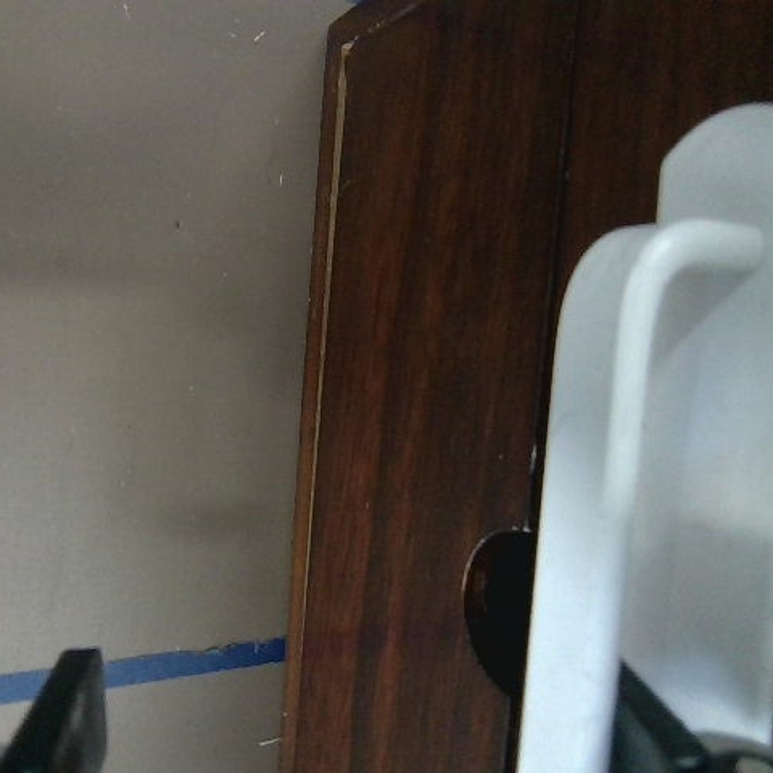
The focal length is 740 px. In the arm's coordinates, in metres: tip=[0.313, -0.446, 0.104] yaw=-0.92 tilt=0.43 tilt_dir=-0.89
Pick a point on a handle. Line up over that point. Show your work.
Handle: pixel (606, 483)
Spot straight below the gripper: (173, 533)
Error right in the picture ≈ 0.022 m
Error up in the picture ≈ 0.046 m
Picture right, in the arm's axes = (cos(yaw), sin(yaw)) = (cos(-0.92), sin(-0.92)) = (0.606, -0.796)
Picture up, in the arm's axes = (-sin(yaw), cos(yaw)) = (0.796, 0.606)
Move = error right * picture right + error up * picture up = 0.022 * (0.606, -0.796) + 0.046 * (0.796, 0.606) = (0.050, 0.010) m
Goal = tip + move = (0.313, -0.446) + (0.050, 0.010) = (0.363, -0.436) m
Length of the move = sqrt(0.050^2 + 0.010^2) = 0.051 m
Lined up before moving (within 0.02 m)? 0.051 >= 0.02, so no
